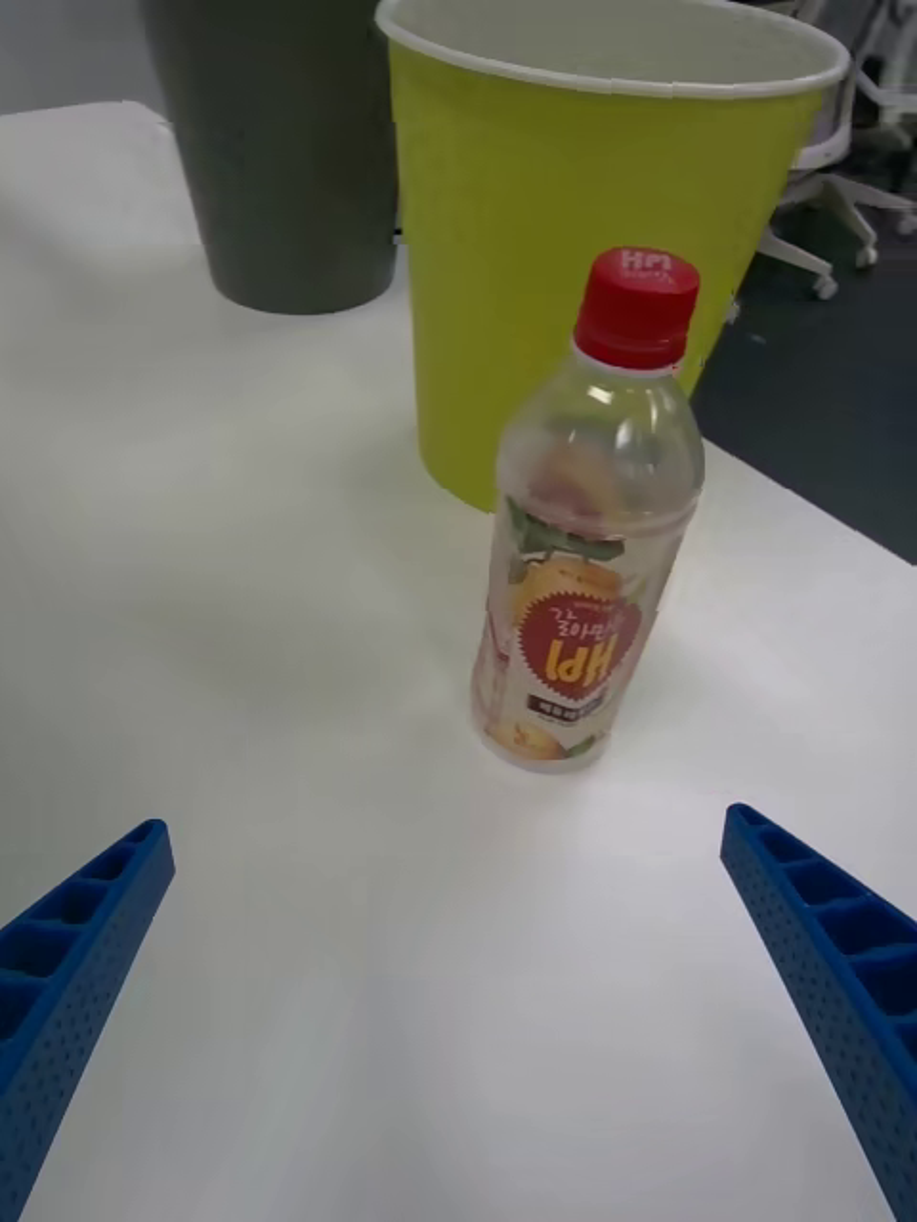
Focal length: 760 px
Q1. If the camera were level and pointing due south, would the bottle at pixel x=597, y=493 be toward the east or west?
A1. west

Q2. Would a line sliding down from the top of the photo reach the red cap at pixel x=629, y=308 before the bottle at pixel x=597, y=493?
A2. yes

